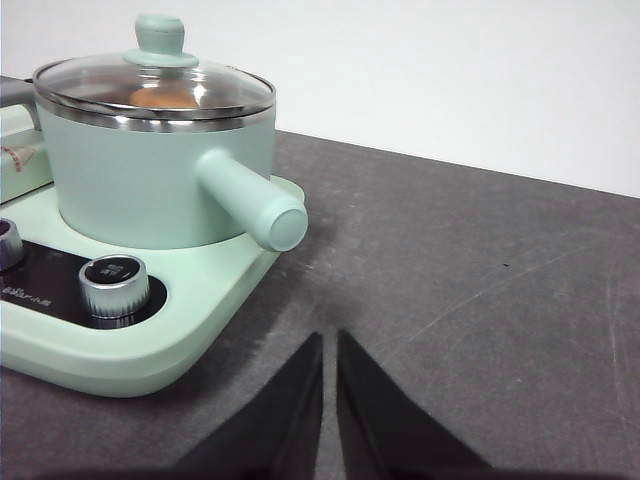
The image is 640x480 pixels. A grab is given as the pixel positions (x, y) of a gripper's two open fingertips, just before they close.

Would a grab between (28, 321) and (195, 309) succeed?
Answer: No

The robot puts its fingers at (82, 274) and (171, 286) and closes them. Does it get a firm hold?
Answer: Yes

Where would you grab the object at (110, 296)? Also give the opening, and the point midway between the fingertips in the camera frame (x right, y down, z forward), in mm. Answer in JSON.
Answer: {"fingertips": [[57, 301], [169, 285]], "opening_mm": 55, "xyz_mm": [-116, 30, 247]}

